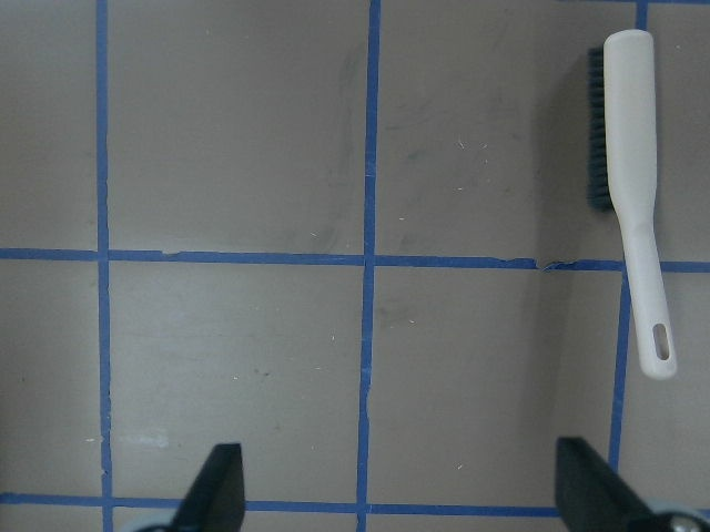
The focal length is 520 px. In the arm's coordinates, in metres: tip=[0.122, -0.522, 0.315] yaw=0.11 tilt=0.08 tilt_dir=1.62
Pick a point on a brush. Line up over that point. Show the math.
Brush: pixel (634, 188)
Going straight down, the gripper lands at: (372, 323)
Error right in the image ~ 0.210 m
Error up in the image ~ 0.112 m
Image right, in the arm's axes = (cos(yaw), sin(yaw)) = (cos(0.11), sin(0.11)) = (0.994, 0.110)
Image up, in the arm's axes = (-sin(yaw), cos(yaw)) = (-0.110, 0.994)
Move = error right * image right + error up * image up = 0.210 * (0.994, 0.110) + 0.112 * (-0.110, 0.994) = (0.196, 0.134) m
Target = tip + move = (0.122, -0.522) + (0.196, 0.134) = (0.318, -0.388) m
Length of the move = sqrt(0.196**2 + 0.134**2) = 0.237 m
Already lined up (within 0.02 m)? 0.237 >= 0.02, so no
